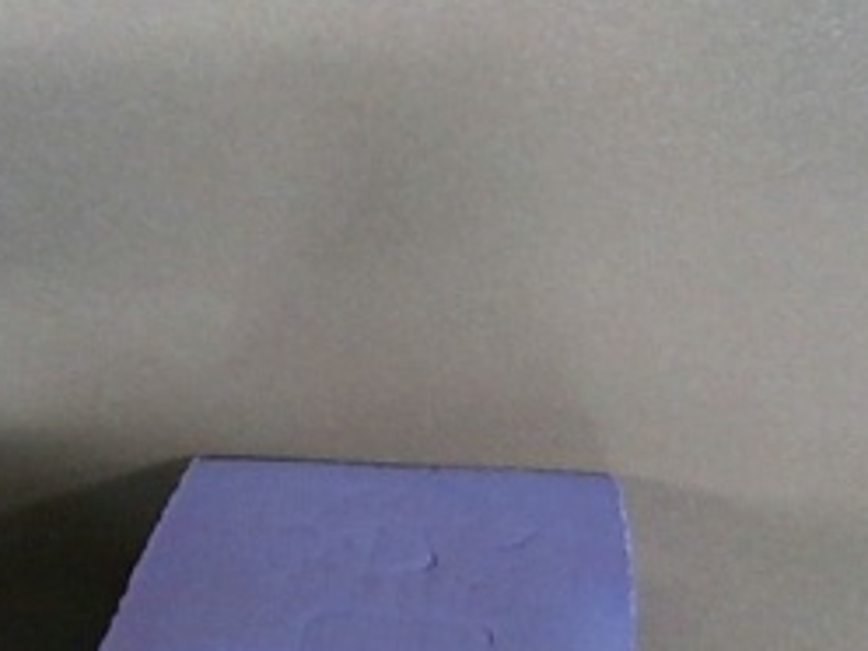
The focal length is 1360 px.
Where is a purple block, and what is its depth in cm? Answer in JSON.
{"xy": [309, 600], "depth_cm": 14.9}
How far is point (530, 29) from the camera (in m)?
0.178
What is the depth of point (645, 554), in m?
0.193
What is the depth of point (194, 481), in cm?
17.7
